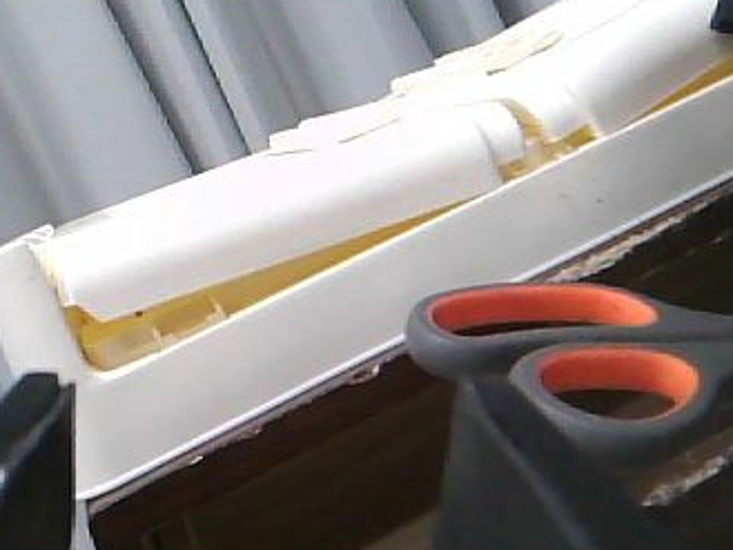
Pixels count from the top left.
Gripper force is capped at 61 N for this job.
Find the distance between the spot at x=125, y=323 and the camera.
12.1 inches

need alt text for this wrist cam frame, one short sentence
Tilted close-up of grey and orange scissor handles in front of a white tray holding white rolls, with grey curtain-like folds behind.

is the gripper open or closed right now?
Open

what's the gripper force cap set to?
61 N

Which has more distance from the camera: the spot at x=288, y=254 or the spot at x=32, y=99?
The spot at x=32, y=99

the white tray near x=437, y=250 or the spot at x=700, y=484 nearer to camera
The spot at x=700, y=484

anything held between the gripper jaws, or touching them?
Nothing gripped; can't tell if a jaw touches the scissors

